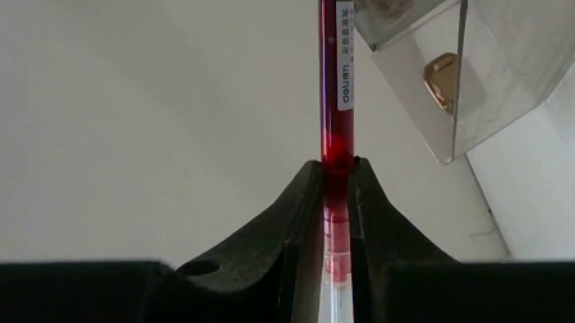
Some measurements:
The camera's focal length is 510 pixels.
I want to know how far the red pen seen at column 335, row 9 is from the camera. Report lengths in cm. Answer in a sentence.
That's 11.7 cm.
